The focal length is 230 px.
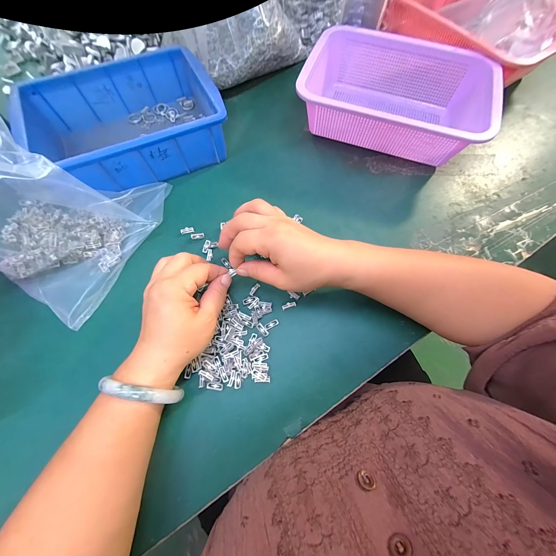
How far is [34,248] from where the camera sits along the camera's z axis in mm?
273

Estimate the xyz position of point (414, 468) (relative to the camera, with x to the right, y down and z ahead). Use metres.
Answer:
(0.098, 0.136, 0.168)

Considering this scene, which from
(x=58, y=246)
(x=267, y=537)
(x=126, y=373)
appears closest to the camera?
(x=267, y=537)

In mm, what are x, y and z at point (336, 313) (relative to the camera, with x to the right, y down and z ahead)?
(69, 42, 279)

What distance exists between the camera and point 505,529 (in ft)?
0.418

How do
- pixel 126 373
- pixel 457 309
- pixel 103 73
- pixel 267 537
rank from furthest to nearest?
pixel 103 73
pixel 457 309
pixel 126 373
pixel 267 537

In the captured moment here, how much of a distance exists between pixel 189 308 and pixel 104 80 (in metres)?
0.379

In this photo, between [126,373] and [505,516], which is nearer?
[505,516]

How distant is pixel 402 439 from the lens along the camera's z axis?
18.6 centimetres

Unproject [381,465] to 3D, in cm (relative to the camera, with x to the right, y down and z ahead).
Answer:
(8.0, 14.4, 18.0)

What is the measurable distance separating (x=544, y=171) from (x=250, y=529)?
57.7cm

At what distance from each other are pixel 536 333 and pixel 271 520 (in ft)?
0.809

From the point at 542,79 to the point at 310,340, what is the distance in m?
0.634

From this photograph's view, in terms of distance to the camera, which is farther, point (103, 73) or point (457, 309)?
point (103, 73)

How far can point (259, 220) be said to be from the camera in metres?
0.224

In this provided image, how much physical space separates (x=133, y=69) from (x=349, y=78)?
0.347 m

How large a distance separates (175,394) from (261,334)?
0.328 ft

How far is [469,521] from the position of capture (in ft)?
0.443

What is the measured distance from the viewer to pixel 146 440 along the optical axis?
0.639ft

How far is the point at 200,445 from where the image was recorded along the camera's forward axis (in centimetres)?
22.6

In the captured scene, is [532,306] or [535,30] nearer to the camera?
[532,306]

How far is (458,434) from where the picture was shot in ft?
0.570

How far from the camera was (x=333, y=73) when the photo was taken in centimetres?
40.2
